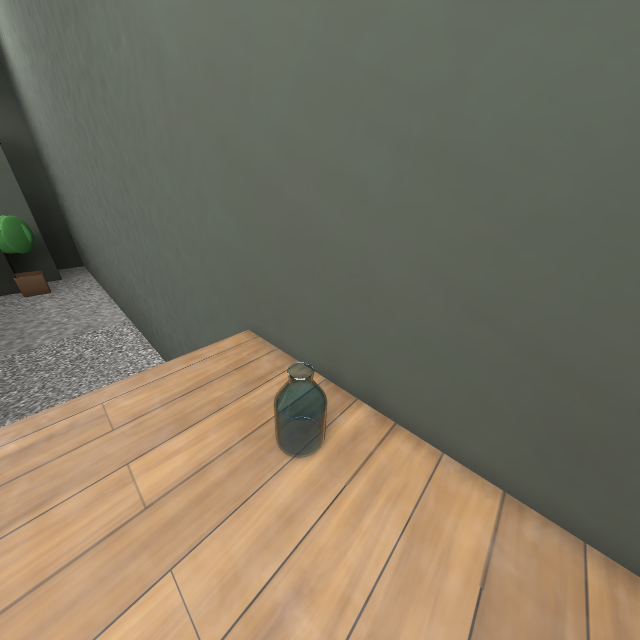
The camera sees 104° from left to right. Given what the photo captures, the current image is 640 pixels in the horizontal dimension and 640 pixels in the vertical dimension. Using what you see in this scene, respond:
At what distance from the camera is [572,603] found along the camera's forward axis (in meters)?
0.28

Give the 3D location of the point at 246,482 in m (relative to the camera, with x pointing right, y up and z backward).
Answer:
(-0.111, -0.245, -0.376)

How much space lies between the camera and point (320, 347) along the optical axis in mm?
568

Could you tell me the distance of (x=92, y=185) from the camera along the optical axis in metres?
1.64

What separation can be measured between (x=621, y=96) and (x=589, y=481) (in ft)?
1.30

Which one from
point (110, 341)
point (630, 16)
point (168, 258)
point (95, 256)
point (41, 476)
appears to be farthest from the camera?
point (95, 256)

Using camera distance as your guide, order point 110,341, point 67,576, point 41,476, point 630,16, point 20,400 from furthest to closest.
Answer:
point 110,341 → point 20,400 → point 41,476 → point 67,576 → point 630,16

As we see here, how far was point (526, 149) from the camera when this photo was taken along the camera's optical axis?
0.816 feet

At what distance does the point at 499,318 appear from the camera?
12.24 inches

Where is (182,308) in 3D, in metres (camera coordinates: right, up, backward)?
(-0.645, 0.054, -1.169)

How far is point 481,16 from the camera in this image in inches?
9.49

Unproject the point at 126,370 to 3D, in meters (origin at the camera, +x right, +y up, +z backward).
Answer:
(-1.362, -0.355, -1.755)

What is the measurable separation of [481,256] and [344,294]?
0.742 feet

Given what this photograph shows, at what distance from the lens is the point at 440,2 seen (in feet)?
0.84

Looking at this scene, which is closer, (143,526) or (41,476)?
(143,526)

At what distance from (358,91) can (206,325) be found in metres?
0.92

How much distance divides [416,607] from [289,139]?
2.206ft

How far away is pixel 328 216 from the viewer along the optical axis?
438mm

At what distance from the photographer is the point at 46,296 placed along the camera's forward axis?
2.81m

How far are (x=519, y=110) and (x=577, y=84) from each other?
0.129 feet

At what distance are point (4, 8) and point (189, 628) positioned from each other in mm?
3592

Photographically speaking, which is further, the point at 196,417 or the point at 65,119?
the point at 65,119

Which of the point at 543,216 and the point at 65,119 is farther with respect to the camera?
the point at 65,119
